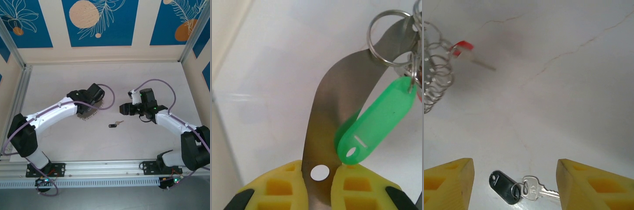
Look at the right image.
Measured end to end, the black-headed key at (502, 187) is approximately 0.05 m.
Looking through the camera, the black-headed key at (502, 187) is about 0.20 m away.
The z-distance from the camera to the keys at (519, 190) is 0.19 m.
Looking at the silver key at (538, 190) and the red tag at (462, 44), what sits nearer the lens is the silver key.
